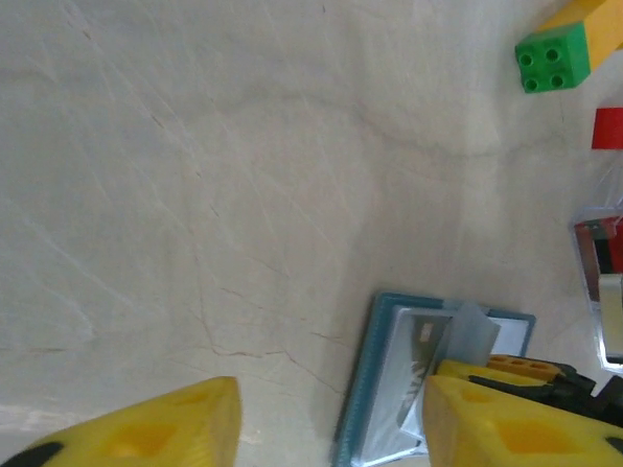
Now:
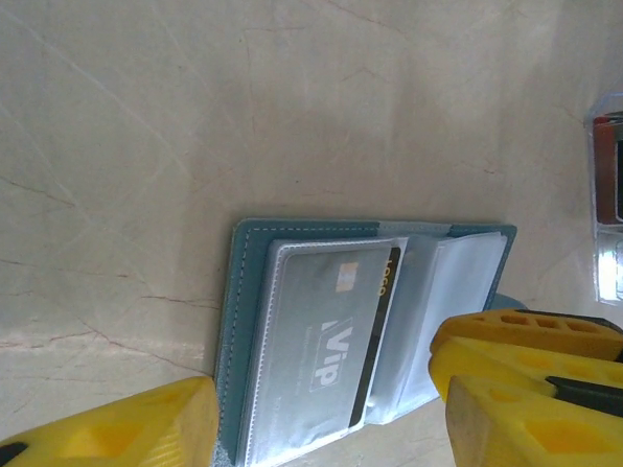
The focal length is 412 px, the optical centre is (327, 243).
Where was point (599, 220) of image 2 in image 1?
[592, 299]
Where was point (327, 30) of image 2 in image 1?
[410, 184]
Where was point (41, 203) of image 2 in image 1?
[276, 276]
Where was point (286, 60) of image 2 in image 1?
[390, 200]
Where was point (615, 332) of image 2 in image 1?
moved
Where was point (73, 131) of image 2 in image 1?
[295, 239]
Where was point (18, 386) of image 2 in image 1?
[246, 381]
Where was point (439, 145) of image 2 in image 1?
[471, 245]
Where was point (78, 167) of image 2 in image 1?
[294, 258]
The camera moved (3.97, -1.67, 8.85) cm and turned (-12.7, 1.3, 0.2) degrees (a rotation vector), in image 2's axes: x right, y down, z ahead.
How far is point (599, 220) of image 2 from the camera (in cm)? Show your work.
Same point in image 1: (592, 299)
Lens distortion: small
With the camera's turn undone = (592, 299) rotated by (12.7, -1.3, -0.2) degrees = (578, 206)
Shift in x = 578 − 599 = -21 px
Pixels from centre = 578 − 327 = 251 px
Depth = (focal length × move right − pixels from centre × move ahead) / shift = (412 × 3.97 − 251 × 8.85) / (-21) = (1635.64 − 2221.35) / (-21) = -585.71 / (-21) = 27.9 cm
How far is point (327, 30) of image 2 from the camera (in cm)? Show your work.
Same point in image 1: (410, 184)
Lens distortion: small
With the camera's turn undone = (410, 184) rotated by (12.7, -1.3, -0.2) degrees = (405, 86)
Shift in x = 405 − 327 = 78 px
Pixels from centre = 405 − 327 = 78 px
Depth = (focal length × move right − pixels from centre × move ahead) / shift = (412 × 3.97 − 78 × 8.85) / 78 = (1635.64 − 690.3) / 78 = 945.34 / 78 = 12.1 cm
